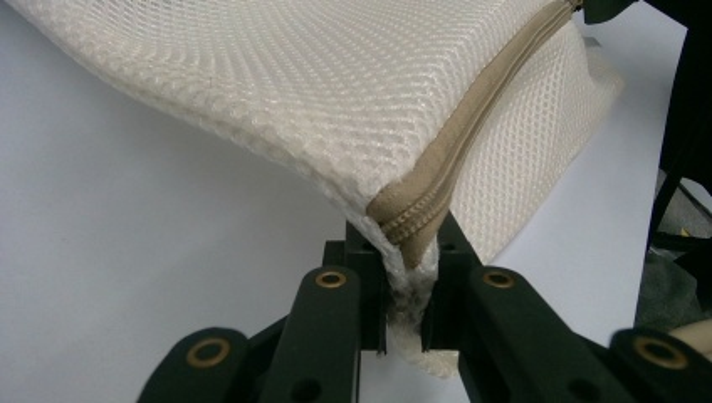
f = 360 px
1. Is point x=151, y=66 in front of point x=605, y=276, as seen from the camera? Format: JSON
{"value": true}
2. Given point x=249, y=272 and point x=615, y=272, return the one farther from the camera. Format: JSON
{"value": "point x=615, y=272"}
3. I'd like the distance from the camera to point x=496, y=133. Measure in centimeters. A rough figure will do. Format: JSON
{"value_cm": 16}
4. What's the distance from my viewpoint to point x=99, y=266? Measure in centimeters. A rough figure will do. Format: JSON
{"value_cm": 11}
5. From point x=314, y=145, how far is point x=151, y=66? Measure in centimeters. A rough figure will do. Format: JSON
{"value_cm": 5}
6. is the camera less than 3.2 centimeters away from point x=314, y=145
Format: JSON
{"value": false}
